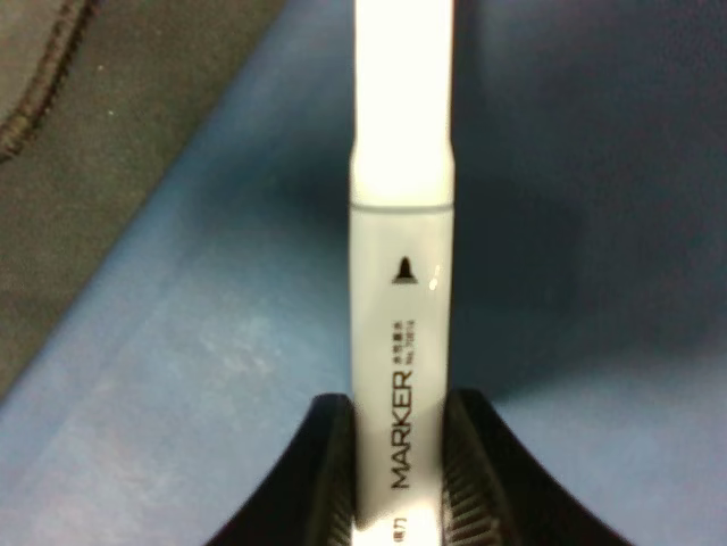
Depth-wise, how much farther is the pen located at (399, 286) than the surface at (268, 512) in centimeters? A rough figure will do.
About 2 centimetres
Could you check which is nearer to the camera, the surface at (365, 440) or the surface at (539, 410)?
The surface at (365, 440)
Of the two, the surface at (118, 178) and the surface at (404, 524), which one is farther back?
The surface at (118, 178)
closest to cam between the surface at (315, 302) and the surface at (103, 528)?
The surface at (315, 302)
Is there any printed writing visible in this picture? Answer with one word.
Yes
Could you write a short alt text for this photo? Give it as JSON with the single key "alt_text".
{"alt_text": "A white marker between two black gripper fingers, above a blue surface with dark brownish material at the left"}
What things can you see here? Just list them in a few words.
White marker, black gripper fingers, blue surface, dark brownish material
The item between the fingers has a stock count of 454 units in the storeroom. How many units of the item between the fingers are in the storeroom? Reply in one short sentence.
There are 454 units of it in the storeroom.
